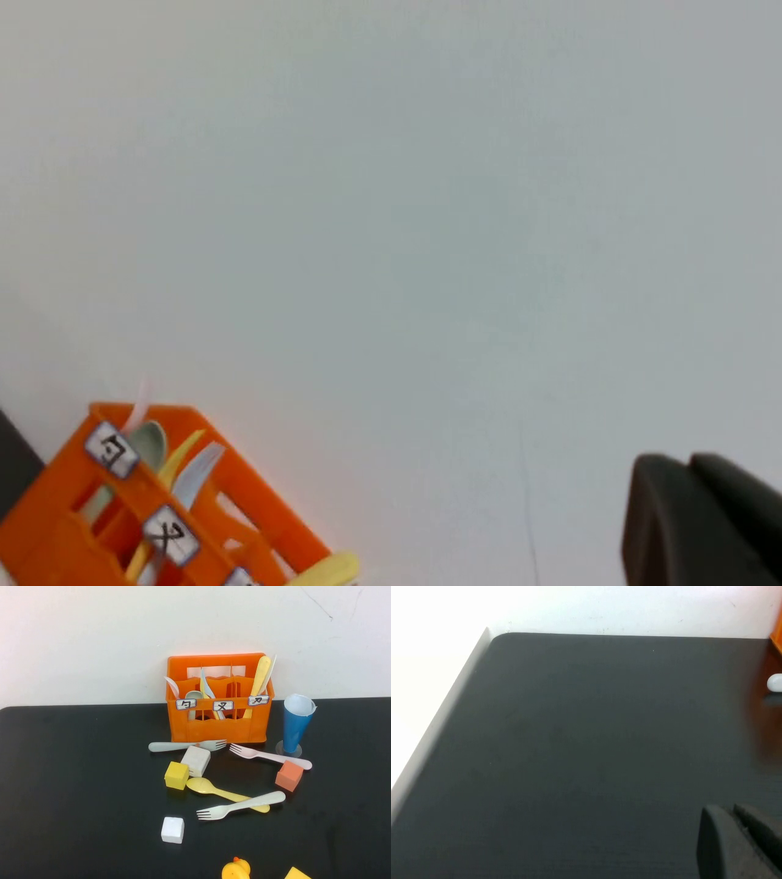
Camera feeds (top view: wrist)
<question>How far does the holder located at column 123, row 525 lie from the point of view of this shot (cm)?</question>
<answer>about 49 centimetres</answer>
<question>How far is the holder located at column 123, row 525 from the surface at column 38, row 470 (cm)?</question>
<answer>about 14 centimetres</answer>
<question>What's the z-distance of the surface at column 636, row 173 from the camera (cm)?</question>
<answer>about 59 centimetres</answer>
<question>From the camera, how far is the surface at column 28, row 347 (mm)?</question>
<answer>about 680 millimetres</answer>
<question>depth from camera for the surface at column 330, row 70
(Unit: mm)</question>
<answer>about 643 millimetres</answer>
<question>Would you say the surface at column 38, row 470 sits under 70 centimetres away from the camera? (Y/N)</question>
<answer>Y</answer>
